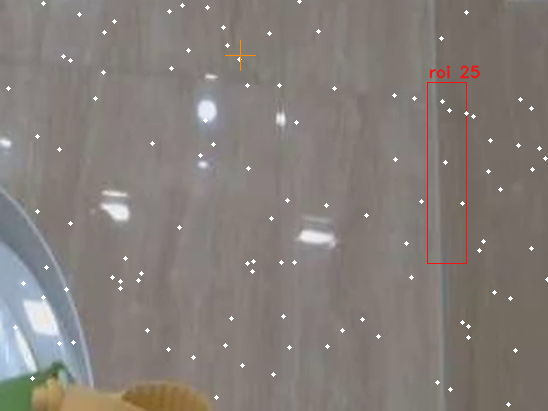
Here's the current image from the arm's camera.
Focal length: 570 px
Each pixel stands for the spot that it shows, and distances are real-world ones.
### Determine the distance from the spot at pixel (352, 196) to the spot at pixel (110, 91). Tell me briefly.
I'd say 315 millimetres.

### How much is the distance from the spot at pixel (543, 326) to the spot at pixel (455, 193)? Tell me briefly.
It's about 210 millimetres.

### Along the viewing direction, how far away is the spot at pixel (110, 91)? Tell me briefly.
I'd estimate 695 millimetres.

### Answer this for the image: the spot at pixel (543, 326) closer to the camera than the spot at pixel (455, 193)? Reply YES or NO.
YES

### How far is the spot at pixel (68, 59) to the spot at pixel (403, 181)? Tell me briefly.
About 430 millimetres, straight-line.

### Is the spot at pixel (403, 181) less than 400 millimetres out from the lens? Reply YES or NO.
NO

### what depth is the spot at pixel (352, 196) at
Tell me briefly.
Looks like 699 millimetres.

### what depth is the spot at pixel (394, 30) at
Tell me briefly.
Estimated at 768 millimetres.

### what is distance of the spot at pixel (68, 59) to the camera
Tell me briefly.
It's roughly 697 millimetres from the lens.

